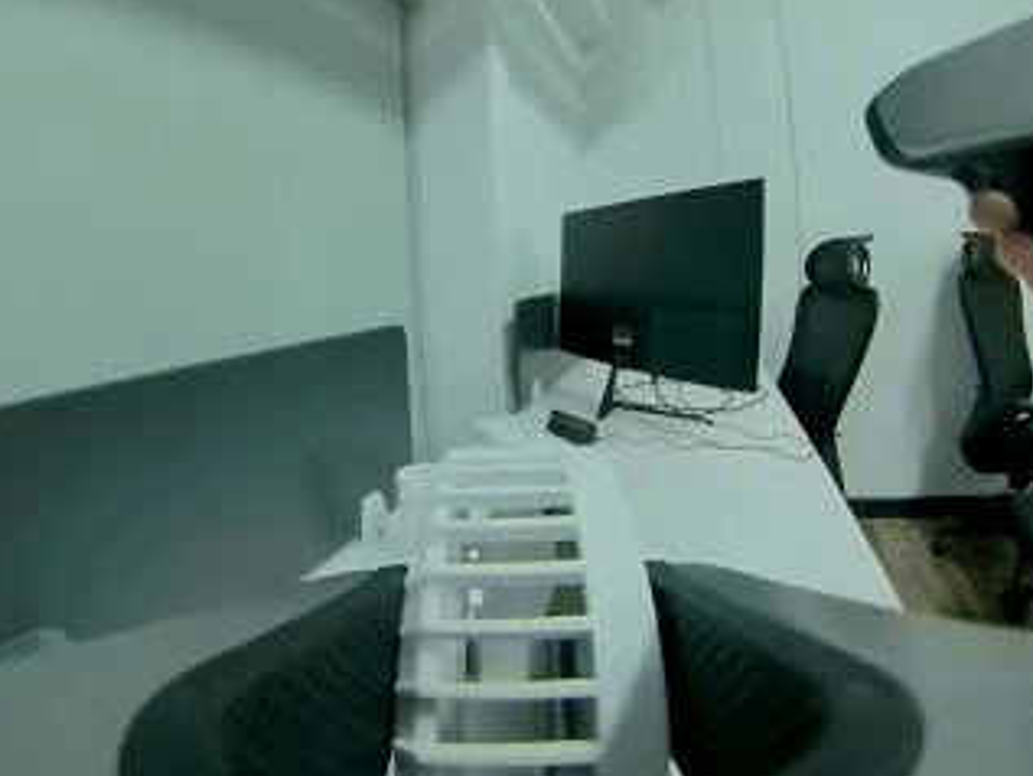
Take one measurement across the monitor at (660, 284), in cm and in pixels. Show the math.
Real size ≈ 36.0 cm
Edges: (656, 375), (665, 196)
Apparent size = √((665 − 656)² + (375 − 196)²) = 179 px
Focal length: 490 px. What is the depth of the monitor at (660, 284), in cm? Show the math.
Distance = focal length × real size / apparent size = 490 × 36.0 / 179 = 98.5 cm
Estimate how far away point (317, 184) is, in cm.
82.5
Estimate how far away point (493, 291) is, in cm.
106.3
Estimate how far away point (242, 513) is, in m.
0.390
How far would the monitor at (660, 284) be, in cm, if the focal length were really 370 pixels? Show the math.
Distance = focal length × real size / apparent size = 370 × 36.0 / 179 = 74.4 cm
